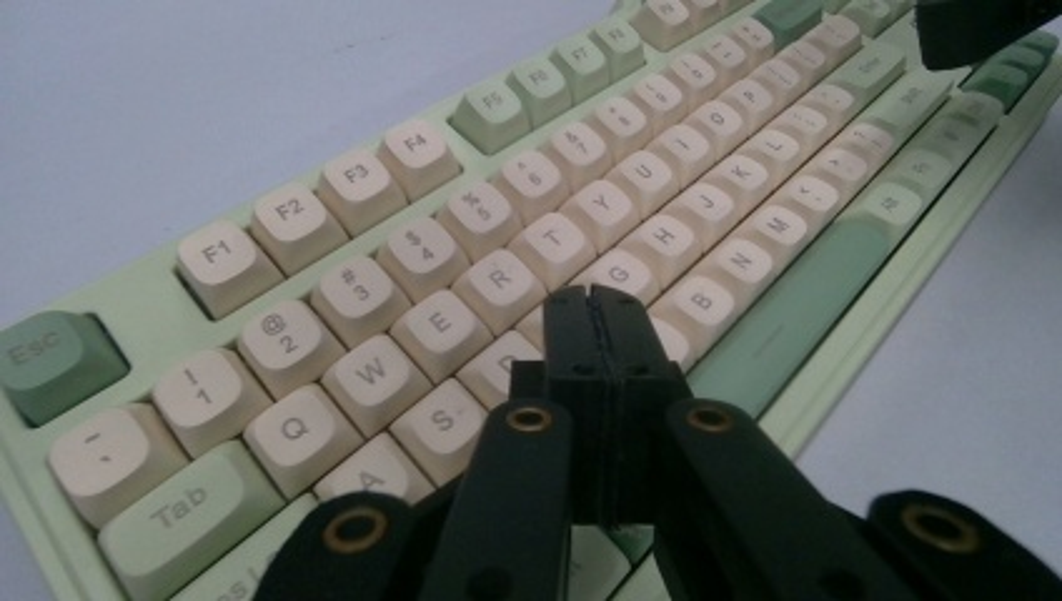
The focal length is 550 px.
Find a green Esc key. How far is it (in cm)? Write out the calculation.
Location: (56, 364)
Edge pixels: (31, 319), (82, 403)
Apparent size = sqrt((82 - 31)^2 + (403 - 319)^2) = 98 px
Actual size: about 2.0 cm
Depth = focal length * actual size / apparent size = 550 * 2.0 / 98 = 11.2 cm
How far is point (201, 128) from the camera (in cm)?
20.2
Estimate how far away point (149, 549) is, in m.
0.096
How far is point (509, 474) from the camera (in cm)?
5.9
